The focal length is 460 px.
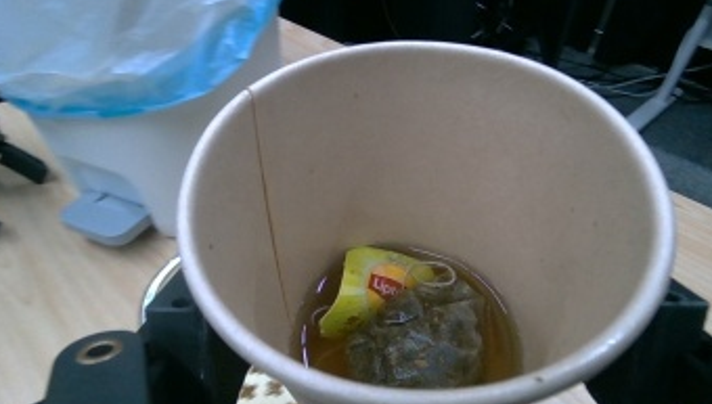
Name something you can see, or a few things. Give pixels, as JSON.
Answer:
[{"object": "spent tea bag", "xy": [413, 329]}]

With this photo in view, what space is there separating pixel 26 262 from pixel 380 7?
168.4cm

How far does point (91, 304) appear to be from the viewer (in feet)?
1.106

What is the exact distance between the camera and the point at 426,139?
116 mm

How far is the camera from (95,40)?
0.821 ft

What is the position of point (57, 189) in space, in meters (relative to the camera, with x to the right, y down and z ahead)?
(-0.281, -0.012, 0.432)

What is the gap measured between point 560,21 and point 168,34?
1.672 meters

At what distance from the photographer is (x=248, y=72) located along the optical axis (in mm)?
347

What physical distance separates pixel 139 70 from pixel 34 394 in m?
0.216

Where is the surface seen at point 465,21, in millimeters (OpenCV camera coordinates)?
(403, -658, 1677)

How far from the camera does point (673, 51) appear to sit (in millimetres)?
1855

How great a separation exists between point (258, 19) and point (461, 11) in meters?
1.552

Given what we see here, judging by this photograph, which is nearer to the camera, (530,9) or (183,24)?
(183,24)

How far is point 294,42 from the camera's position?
0.663 meters

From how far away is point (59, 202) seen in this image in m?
0.419

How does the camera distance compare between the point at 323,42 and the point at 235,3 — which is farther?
the point at 323,42

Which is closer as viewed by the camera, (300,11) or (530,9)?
(300,11)

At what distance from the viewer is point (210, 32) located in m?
0.264
